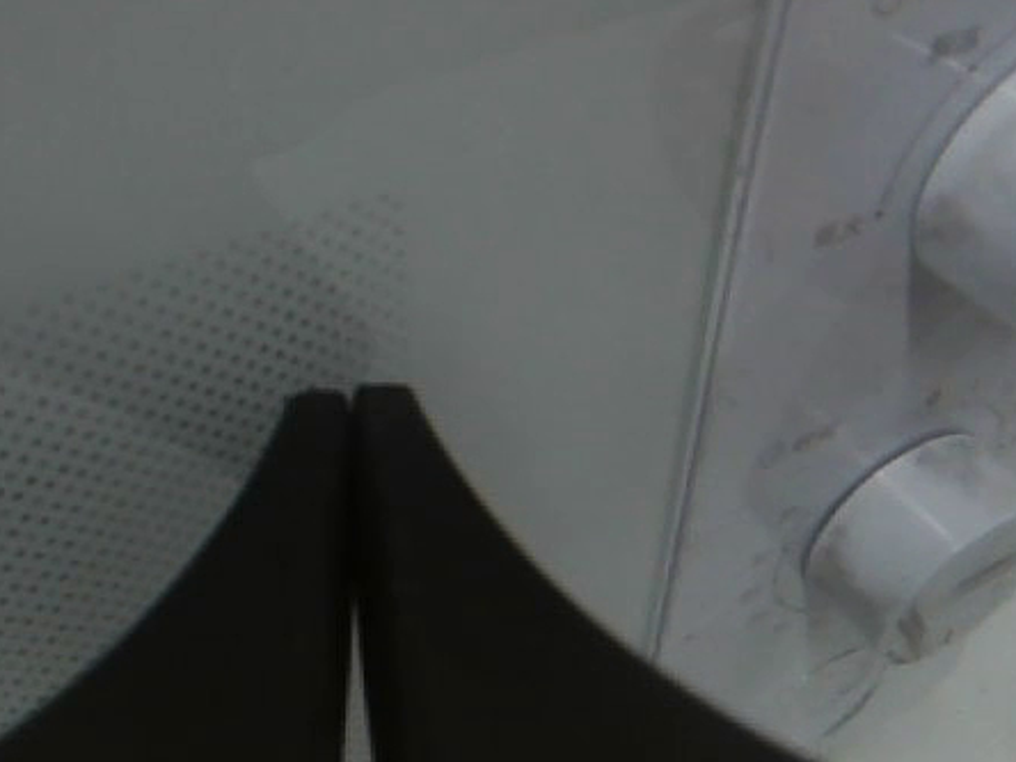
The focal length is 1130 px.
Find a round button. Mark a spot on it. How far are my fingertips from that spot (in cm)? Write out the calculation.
Where the fingertips would meet: pixel (347, 514), depth ≈ 12.1 cm
Round button: pixel (934, 541), depth ≈ 14.1 cm
Forward = object depth − fingertip depth = 14.1 − 12.1 = 2.0 cm
Right of the fingertips ≈ 7.3 cm
Down from the fingertips ≈ 0.8 cm
Distance = √(forward² + right² + down²) = √(2.0² + 7.3² + 0.8²) = 7.6 cm
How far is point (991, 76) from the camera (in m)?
0.120
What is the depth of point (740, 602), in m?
0.162
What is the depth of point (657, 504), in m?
0.147
